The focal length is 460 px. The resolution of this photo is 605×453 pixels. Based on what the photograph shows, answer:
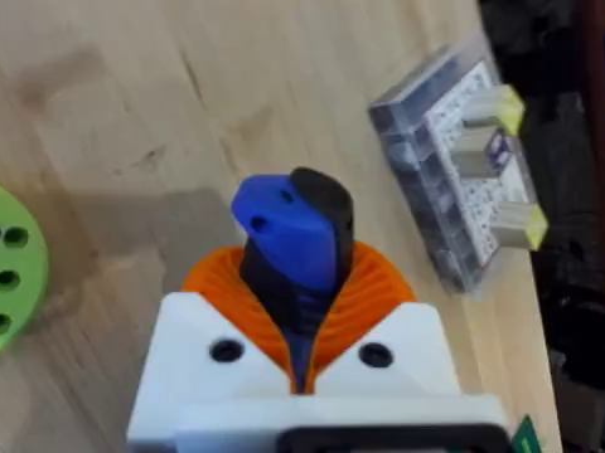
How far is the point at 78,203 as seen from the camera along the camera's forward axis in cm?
22.8

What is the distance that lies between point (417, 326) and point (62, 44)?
0.21 meters

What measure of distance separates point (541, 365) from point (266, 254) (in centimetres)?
56.0

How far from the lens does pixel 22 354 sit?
0.713 feet

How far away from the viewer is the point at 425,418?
10.1 cm

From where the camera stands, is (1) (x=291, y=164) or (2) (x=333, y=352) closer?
(2) (x=333, y=352)

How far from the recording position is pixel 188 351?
5.20 inches

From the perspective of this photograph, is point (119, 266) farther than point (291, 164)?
No

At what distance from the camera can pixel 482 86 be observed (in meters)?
0.38

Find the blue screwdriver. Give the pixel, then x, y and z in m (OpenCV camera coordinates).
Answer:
(286,233), at (-0.006, 0.002, 0.159)

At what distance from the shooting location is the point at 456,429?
0.10 meters

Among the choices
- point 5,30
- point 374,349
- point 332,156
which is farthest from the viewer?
point 332,156

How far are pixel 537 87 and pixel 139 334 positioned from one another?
1.21 metres

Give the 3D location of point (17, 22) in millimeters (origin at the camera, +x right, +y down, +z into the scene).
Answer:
(-132, -95, 206)

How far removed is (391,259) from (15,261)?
0.28 m

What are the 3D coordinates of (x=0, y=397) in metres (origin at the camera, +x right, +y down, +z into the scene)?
(-0.142, 0.081, 0.213)

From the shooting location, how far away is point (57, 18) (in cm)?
21.6

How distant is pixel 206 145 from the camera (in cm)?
27.0
